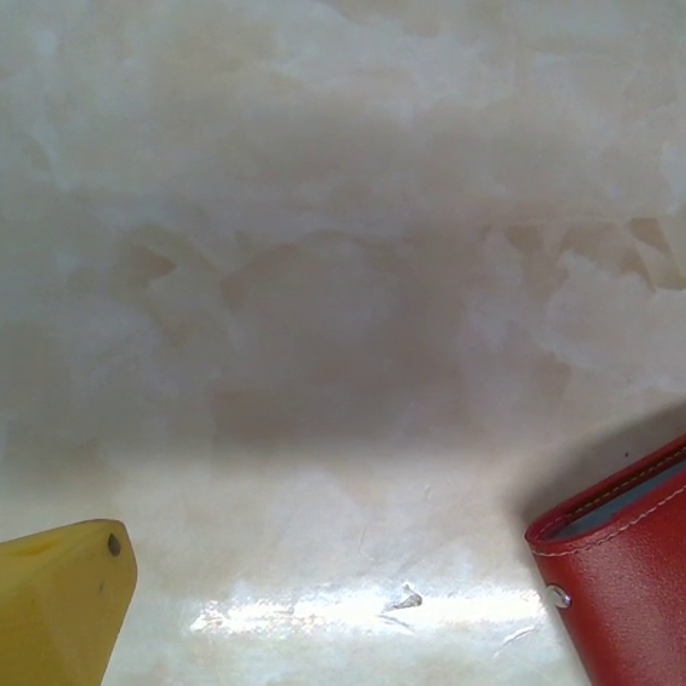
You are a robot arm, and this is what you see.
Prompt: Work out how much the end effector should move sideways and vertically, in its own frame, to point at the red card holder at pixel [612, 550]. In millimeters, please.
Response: right 50; down 34

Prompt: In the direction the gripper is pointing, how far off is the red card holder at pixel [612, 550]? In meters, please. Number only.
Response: 0.03

